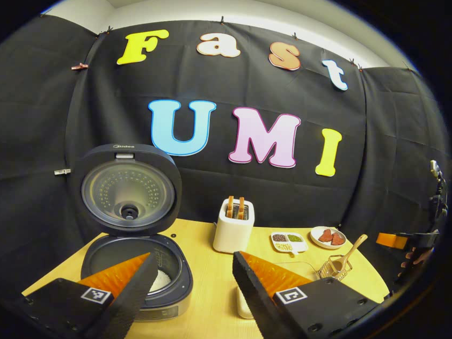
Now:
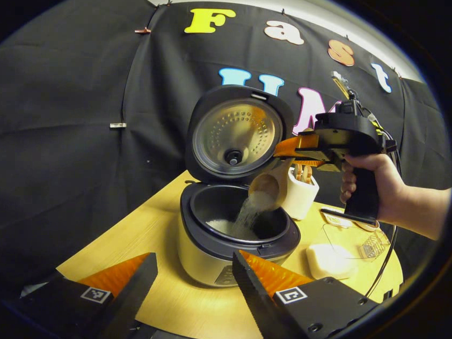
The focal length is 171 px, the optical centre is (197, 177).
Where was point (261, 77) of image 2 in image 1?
[191, 104]
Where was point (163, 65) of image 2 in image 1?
[97, 105]
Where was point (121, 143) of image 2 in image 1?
[68, 189]
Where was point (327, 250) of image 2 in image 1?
hidden
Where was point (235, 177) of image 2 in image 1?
[141, 229]
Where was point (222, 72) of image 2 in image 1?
[151, 105]
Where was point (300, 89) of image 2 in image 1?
[235, 109]
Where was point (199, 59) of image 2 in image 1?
[129, 94]
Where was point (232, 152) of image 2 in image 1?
[125, 209]
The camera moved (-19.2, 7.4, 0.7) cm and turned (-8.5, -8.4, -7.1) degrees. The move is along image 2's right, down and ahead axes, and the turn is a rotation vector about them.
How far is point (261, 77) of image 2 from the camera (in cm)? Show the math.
Same point in image 1: (191, 104)
Lens distortion: too large to triangulate
Estimated depth ≈ 68.5 cm
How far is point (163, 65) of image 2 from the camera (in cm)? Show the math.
Same point in image 1: (97, 105)
Lens distortion: too large to triangulate
Estimated depth ≈ 74.0 cm
